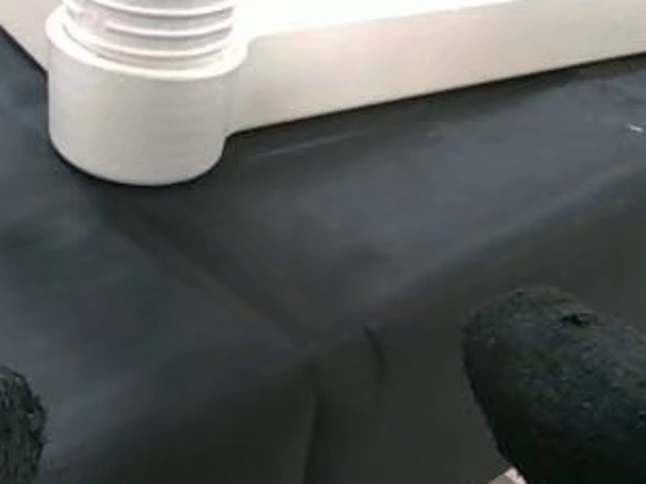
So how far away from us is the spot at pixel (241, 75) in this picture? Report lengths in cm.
Looks like 27.3 centimeters.

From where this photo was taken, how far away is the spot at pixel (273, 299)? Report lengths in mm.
I'd say 224 millimeters.

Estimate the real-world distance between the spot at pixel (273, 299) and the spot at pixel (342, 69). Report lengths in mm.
~112 millimeters

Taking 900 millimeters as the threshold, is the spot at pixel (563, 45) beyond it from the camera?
nope

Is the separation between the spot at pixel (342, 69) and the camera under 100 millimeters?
nope

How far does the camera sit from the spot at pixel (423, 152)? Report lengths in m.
Around 0.305 meters.

